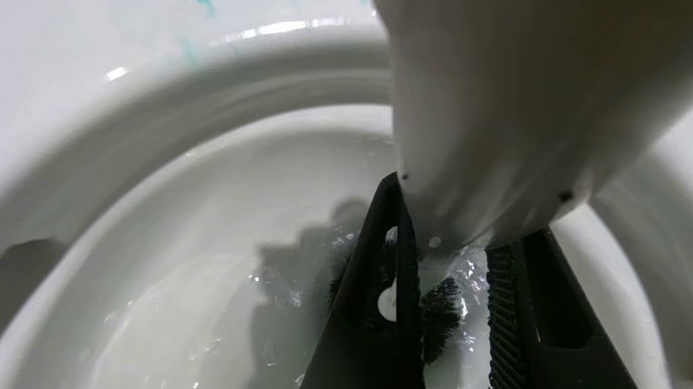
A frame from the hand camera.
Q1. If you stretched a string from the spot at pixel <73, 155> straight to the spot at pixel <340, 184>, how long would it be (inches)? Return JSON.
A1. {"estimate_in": 5.3}

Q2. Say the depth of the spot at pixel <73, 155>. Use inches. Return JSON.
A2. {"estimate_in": 6.8}

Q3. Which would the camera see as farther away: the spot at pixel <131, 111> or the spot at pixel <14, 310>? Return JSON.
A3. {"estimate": "spot at pixel <14, 310>"}

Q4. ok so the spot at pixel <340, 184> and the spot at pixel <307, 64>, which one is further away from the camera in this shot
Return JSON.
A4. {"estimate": "spot at pixel <340, 184>"}

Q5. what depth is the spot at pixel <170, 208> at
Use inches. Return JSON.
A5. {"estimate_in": 9.6}

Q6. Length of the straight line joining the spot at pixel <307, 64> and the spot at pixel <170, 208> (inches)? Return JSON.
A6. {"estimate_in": 4.0}

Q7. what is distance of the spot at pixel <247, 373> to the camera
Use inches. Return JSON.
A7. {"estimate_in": 12.2}

